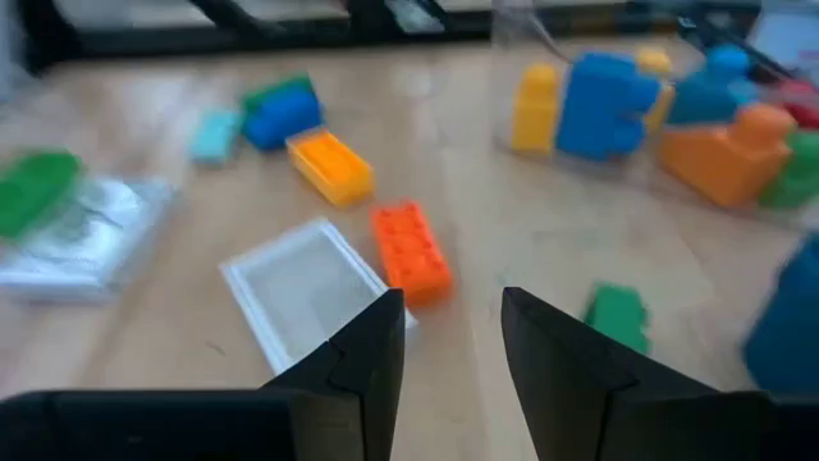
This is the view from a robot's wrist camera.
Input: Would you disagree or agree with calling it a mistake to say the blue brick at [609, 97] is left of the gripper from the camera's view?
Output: Agree
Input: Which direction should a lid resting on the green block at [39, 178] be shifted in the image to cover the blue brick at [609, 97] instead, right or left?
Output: Right
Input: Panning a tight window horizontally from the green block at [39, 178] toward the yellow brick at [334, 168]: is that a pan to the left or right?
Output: Right
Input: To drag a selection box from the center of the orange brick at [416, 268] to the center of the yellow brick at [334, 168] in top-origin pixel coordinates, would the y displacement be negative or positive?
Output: Negative
